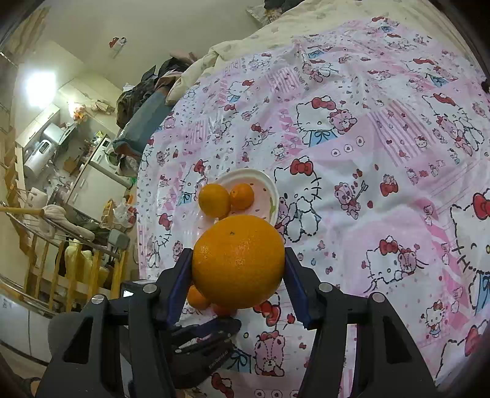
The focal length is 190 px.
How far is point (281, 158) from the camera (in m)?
0.317
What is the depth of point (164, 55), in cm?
109.6
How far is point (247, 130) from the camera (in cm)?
40.9
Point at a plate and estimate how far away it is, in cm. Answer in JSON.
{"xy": [264, 206], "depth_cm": 30.3}
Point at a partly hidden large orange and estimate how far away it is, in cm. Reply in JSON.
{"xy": [239, 256], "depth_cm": 9.8}
